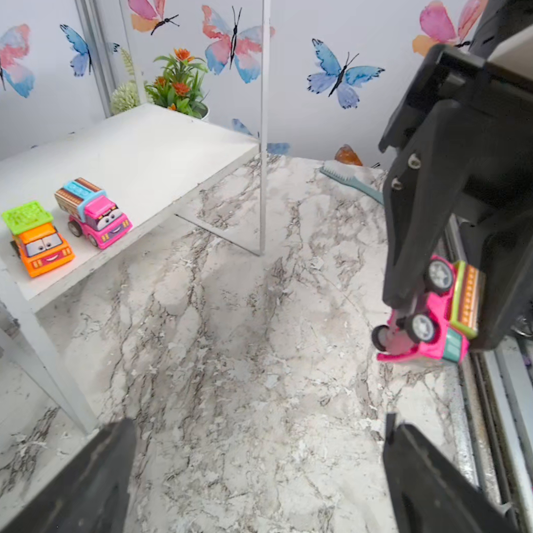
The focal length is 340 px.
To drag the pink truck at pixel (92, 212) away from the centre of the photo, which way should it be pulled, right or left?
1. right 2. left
2.
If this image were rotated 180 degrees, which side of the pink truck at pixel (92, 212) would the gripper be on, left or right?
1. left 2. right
1.
